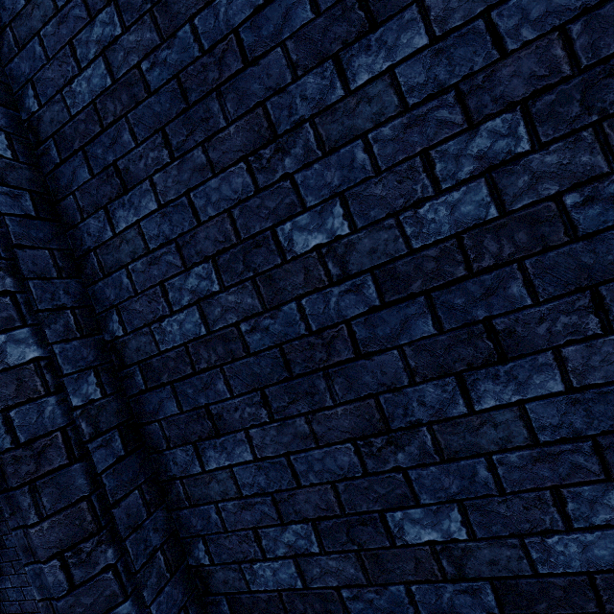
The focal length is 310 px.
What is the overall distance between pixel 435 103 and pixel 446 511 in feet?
5.88

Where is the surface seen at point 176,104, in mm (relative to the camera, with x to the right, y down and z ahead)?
(-689, -1068, 1615)

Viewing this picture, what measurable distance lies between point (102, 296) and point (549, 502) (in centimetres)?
253

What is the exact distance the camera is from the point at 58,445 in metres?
1.57

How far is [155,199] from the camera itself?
172 cm

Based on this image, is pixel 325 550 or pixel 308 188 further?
pixel 325 550

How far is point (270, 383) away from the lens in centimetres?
162

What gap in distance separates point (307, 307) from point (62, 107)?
1928mm

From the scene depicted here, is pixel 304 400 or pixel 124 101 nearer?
pixel 304 400

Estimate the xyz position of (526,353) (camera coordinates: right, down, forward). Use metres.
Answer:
(0.90, 0.19, 1.25)

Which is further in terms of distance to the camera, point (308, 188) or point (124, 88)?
point (124, 88)

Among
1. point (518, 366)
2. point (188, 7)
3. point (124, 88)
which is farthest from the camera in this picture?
point (124, 88)

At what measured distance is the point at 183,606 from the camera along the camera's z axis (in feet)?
5.91

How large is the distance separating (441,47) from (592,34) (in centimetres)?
50

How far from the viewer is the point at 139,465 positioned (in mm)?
1858

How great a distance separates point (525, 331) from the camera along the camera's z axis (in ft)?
4.09

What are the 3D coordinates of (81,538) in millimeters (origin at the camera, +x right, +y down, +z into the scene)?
(-1135, 1164, 1542)

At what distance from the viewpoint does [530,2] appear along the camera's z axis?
113 centimetres

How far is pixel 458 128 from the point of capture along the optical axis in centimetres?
124

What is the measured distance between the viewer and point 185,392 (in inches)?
70.7

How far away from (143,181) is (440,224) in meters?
1.59

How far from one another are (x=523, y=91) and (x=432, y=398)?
1276 millimetres

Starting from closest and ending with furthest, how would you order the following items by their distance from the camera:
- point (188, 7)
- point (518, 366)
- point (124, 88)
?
point (518, 366), point (188, 7), point (124, 88)
